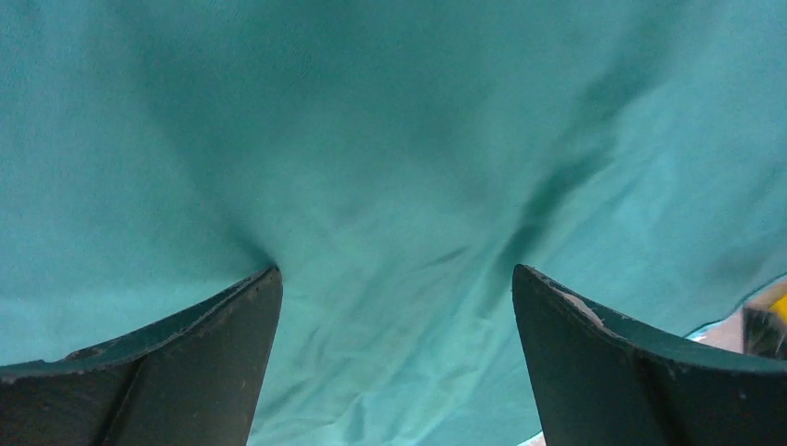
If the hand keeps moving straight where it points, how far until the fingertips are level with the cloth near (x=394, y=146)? 2.2 centimetres
